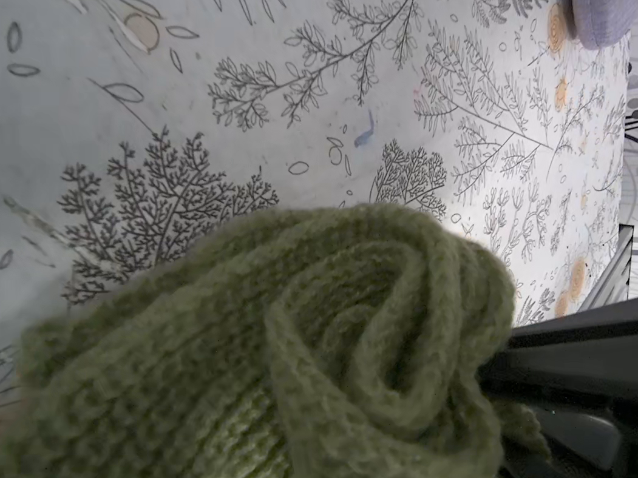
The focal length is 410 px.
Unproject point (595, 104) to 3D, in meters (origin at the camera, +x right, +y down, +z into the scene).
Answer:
(0.235, -0.107, 0.329)

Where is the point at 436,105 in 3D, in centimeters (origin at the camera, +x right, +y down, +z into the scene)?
(5.4, -5.6, 18.5)

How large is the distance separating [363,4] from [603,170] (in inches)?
13.36

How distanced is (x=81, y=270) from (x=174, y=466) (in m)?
0.05

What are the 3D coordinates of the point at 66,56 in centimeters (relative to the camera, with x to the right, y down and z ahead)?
(-5.3, -3.6, 10.0)

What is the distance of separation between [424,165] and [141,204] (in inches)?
4.73

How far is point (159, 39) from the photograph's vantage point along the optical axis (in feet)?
0.36

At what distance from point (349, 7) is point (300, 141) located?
0.05 meters

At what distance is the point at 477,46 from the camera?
20.2 cm

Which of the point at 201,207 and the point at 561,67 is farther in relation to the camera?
the point at 561,67

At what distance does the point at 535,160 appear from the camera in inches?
10.35

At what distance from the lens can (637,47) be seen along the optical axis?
16.95 inches

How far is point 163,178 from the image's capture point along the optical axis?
11.5 centimetres

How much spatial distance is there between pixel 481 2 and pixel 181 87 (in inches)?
6.24

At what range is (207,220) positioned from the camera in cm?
12.3

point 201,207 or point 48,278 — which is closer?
point 48,278

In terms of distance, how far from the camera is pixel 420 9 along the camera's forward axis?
0.17 meters

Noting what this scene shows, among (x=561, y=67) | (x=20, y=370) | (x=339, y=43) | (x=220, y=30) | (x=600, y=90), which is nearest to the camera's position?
(x=20, y=370)

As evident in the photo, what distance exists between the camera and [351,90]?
15.3 centimetres

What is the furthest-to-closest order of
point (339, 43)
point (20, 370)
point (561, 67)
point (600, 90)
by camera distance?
point (600, 90) > point (561, 67) > point (339, 43) > point (20, 370)

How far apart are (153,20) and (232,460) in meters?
0.10

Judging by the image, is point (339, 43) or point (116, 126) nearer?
point (116, 126)

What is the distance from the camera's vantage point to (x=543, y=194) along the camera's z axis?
0.28 metres
